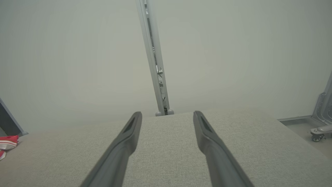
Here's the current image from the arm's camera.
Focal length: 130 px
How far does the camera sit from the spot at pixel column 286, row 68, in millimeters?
Depth: 667 millimeters.
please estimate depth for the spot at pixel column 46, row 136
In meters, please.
Close to 0.486 meters.
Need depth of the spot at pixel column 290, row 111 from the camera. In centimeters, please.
Roughly 76.6 centimeters from the viewpoint.
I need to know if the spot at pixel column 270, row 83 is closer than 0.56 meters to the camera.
No
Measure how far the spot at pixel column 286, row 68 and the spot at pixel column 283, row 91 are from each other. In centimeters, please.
About 13.4 centimeters, straight-line.
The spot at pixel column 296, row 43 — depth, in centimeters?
Its depth is about 61.6 centimeters.
